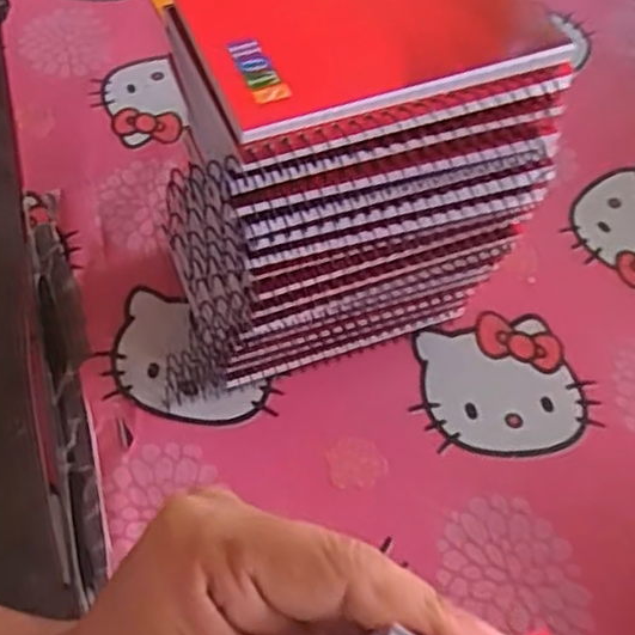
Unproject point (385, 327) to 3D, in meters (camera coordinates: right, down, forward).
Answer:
(0.032, 0.002, 0.420)

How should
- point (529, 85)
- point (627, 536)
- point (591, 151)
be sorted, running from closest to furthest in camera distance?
point (529, 85)
point (627, 536)
point (591, 151)

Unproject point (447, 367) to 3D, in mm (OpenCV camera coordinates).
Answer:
(63, 22, 437)

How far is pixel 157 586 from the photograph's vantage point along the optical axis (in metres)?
0.200

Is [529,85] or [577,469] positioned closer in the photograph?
[529,85]

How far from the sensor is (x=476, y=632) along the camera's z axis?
0.640 feet

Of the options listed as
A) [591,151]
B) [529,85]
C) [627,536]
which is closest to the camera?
[529,85]

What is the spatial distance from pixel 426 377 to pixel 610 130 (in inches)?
8.54

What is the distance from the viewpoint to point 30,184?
45.2 centimetres

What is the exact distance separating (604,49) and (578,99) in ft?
0.220

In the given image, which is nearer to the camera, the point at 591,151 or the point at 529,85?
the point at 529,85

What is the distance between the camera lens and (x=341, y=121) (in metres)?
0.277

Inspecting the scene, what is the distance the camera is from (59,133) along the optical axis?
472mm

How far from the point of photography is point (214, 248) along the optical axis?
307 mm

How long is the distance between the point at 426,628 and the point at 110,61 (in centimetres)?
41.8

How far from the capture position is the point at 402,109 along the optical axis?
28.4 centimetres

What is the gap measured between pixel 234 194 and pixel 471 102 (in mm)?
91

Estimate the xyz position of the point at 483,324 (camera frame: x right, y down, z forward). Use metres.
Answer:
(0.084, 0.000, 0.451)

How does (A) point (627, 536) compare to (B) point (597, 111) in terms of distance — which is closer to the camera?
(A) point (627, 536)

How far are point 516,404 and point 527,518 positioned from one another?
0.055 m

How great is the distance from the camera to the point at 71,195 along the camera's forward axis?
45.2 cm

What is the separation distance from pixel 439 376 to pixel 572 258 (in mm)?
114

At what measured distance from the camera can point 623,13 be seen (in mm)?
599
